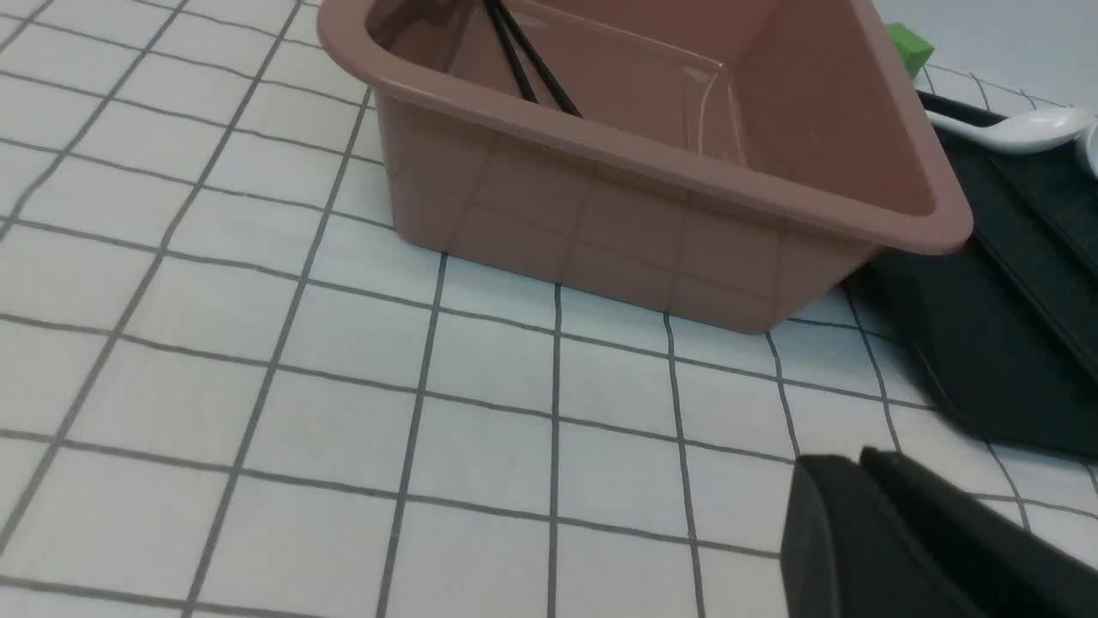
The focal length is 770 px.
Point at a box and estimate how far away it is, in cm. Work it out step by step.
Location: (600, 233)
Edge pixels: (385, 166), (950, 166)
Size in the image = 950 - 385 = 565 px
True size ≈ 20.4 cm
Depth = focal length * true size / size in the image = 770 * 20.4 / 565 = 27.8 cm
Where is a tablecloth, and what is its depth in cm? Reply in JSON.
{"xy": [257, 386], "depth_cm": 24.2}
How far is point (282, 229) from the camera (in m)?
0.290
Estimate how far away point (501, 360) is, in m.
0.277
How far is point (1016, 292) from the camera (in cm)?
38.6
